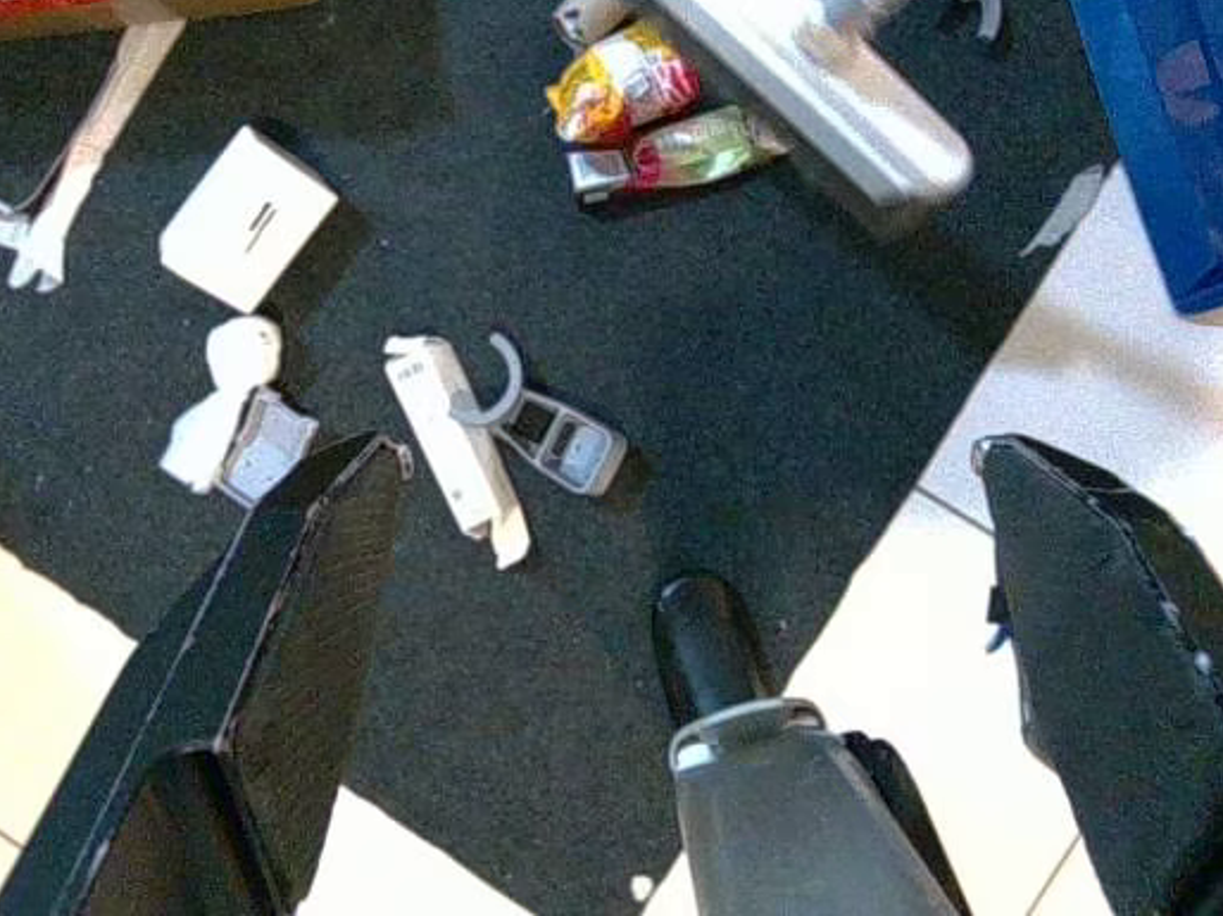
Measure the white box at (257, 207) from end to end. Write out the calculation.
True size ~ 10.7 cm
Opposite edges: (195, 289), (295, 158)
Size in pixels = sqrt((295 - 195)**2 + (289 - 158)**2) = 165 px
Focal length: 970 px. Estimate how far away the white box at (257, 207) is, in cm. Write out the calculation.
Depth = focal length * true size / size in pixels = 970 * 10.7 / 165 = 62.9 cm
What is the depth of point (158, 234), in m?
0.690
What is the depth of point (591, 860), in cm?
68.0
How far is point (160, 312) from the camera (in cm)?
68.9
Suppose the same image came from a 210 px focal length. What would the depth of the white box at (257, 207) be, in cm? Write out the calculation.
Depth = focal length * true size / size in pixels = 210 * 10.7 / 165 = 13.6 cm
